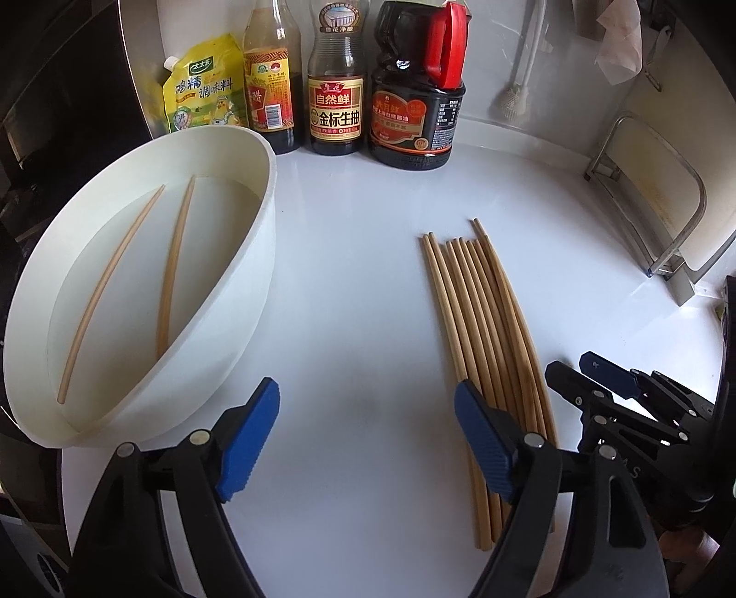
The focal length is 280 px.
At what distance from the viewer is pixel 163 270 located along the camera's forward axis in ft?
0.575

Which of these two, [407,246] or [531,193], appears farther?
[531,193]

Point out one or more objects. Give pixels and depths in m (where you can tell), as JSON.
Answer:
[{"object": "metal rack", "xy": [658, 207]}, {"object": "white oval tub", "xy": [258, 258], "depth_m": 0.131}, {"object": "yellow seasoning pouch", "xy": [203, 92], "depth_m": 0.239}]

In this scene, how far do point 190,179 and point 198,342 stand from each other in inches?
9.09

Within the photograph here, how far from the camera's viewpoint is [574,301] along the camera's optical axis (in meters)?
0.208

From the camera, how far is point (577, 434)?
149 mm

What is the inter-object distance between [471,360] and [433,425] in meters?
0.049

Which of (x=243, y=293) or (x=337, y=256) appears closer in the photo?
(x=243, y=293)

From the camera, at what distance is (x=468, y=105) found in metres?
0.298

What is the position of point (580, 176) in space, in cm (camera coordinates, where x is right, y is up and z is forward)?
(37.2, 22.8, 34.6)

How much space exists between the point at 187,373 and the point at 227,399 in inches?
2.51

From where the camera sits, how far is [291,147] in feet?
0.972

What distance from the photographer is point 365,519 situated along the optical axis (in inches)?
4.91

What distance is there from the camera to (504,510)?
0.123 m

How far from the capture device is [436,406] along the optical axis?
0.161 metres

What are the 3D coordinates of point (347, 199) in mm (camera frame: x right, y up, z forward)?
(-19, 103, 254)

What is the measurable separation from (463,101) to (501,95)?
5.9 cm

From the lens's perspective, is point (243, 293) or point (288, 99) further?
point (288, 99)
